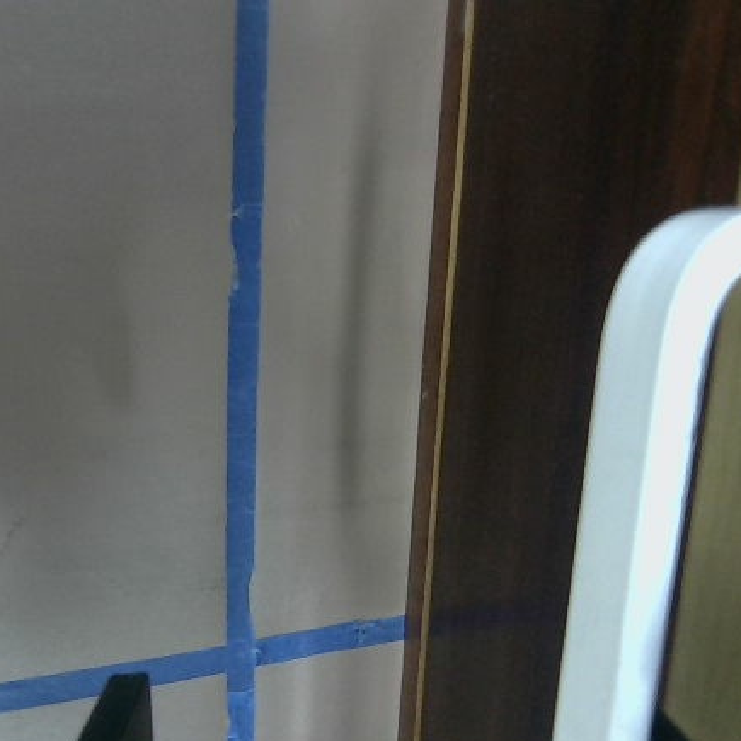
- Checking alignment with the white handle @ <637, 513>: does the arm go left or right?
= right
